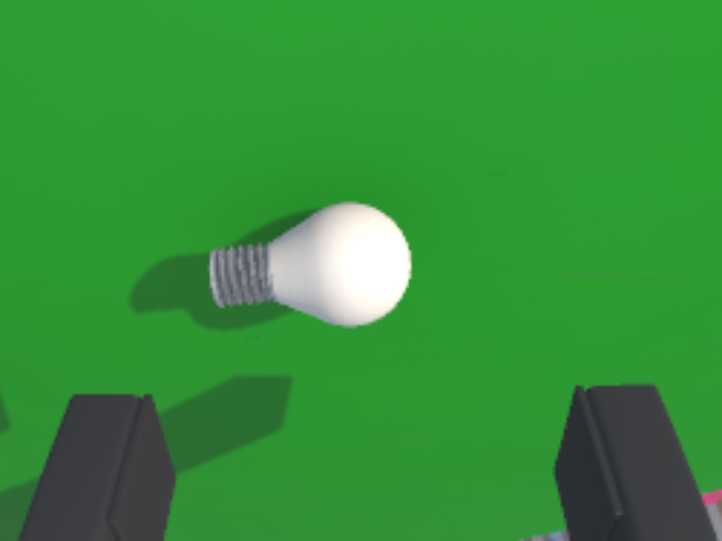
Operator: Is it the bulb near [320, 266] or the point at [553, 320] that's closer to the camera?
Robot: bulb near [320, 266]
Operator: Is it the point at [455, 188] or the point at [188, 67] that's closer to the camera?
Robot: point at [188, 67]
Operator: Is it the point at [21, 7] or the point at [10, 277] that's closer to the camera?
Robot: point at [21, 7]
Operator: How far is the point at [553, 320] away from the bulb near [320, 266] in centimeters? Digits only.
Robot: 7.2
